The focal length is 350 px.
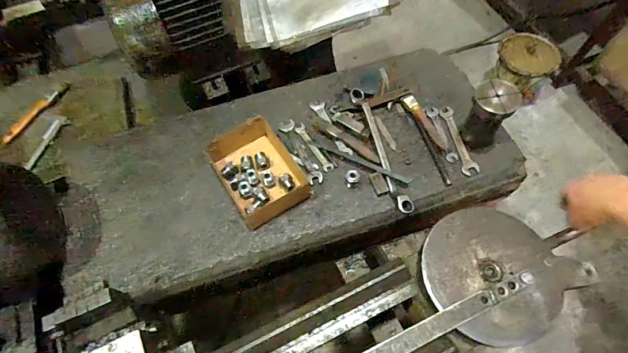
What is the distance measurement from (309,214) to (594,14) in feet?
5.341

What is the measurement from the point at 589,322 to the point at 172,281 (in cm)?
141.8

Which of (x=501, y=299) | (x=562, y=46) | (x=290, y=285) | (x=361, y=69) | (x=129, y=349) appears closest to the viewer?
(x=129, y=349)

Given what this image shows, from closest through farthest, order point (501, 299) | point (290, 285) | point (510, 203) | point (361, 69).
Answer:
1. point (501, 299)
2. point (290, 285)
3. point (361, 69)
4. point (510, 203)

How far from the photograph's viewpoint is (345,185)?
0.599m

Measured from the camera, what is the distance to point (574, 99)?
1686 mm

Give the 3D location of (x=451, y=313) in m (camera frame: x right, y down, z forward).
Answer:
(0.177, 0.176, 0.453)

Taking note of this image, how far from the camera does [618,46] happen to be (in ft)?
4.656

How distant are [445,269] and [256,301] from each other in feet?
0.904

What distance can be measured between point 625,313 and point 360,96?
1453mm

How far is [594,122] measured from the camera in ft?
5.440

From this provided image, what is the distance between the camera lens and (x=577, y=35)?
5.093 feet

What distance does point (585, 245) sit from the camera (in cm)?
141.1

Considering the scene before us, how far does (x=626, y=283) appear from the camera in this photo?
4.370ft

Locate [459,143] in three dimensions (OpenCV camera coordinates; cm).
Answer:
(25.7, -5.8, 62.0)

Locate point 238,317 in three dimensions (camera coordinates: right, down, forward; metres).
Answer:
(-0.107, 0.202, 0.503)

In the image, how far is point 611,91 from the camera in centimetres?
152.5

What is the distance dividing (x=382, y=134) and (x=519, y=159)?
24.2cm

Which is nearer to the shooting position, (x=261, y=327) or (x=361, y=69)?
(x=261, y=327)

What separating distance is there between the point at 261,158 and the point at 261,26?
8.79 inches

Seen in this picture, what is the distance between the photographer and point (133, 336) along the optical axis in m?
0.419

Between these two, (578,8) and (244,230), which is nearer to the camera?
(244,230)
